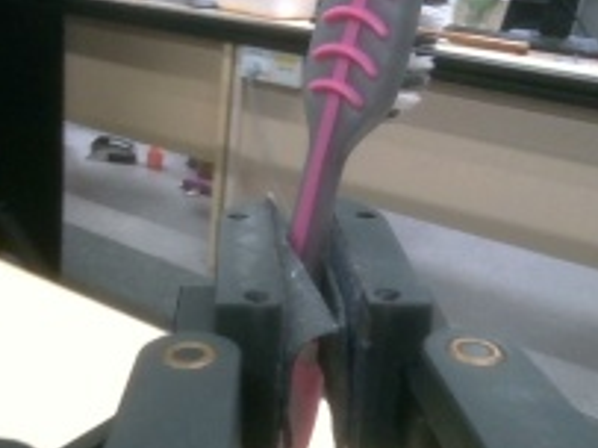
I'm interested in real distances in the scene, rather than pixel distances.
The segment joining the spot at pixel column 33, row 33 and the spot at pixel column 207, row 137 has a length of 55 centimetres.
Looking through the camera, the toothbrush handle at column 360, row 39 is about 9 centimetres away.
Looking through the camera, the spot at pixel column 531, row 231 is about 142 centimetres away.
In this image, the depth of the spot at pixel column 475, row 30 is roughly 165 centimetres.
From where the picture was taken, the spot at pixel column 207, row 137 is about 170 centimetres away.
